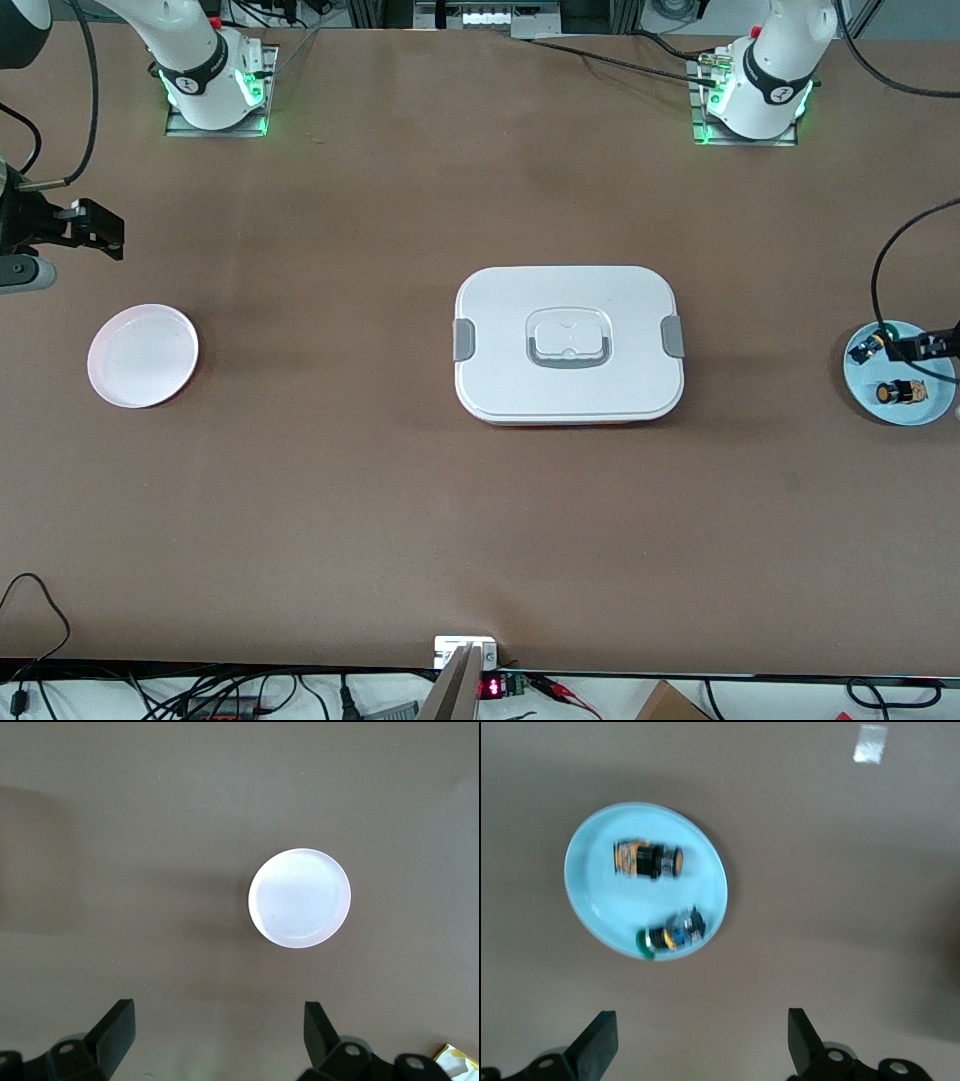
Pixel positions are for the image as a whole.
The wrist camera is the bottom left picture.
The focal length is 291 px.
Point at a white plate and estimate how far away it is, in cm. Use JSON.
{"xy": [299, 897], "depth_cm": 53.7}
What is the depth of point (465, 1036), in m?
0.625
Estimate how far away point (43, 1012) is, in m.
0.590
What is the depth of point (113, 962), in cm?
56.6
